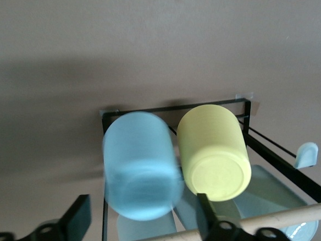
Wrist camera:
Question: From the yellow cup at [215, 150], how far is the spot at pixel [222, 40]?
Answer: roughly 19.3cm

Question: Say the depth of the spot at pixel [270, 10].
Answer: roughly 30.5cm

Question: What is the distance between the camera and the yellow cup at [215, 150]?
Answer: roughly 18.0cm

Question: Give me the range from the camera to the spot at pixel [183, 53].
Answer: roughly 30.0cm

Question: Check which of the spot at pixel [182, 44] and the light blue cup at [139, 164] is farther from the camera.
Answer: the spot at pixel [182, 44]

Question: Looking at this photo, is the spot at pixel [301, 104] or the spot at pixel [222, 40] farther from where the picture was taken?
Answer: the spot at pixel [301, 104]

Question: i need the depth for the spot at pixel [160, 208]
Answer: roughly 16.8cm

Question: what is distance of the spot at pixel [38, 103] to the camera
Answer: roughly 28.0cm

